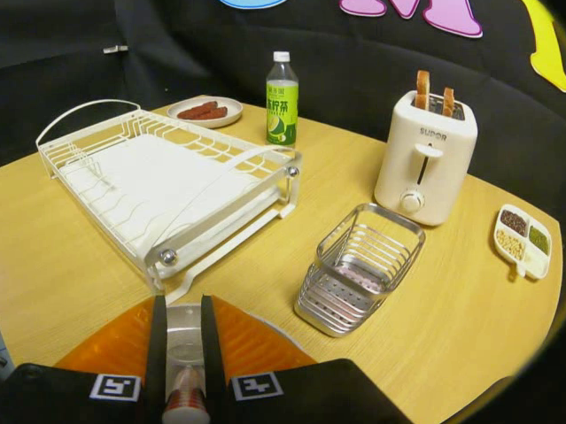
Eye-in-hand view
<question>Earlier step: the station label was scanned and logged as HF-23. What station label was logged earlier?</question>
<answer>HF-23</answer>
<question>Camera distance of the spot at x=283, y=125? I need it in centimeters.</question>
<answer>50.8</answer>
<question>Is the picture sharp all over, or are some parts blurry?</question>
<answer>Slightly soft, blurry at the edges</answer>
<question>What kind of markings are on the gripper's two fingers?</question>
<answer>Each finger has a square black-and-white marker on it.</answer>
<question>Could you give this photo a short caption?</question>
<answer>A robot gripper reaches over a wooden table set with kitchen items.</answer>
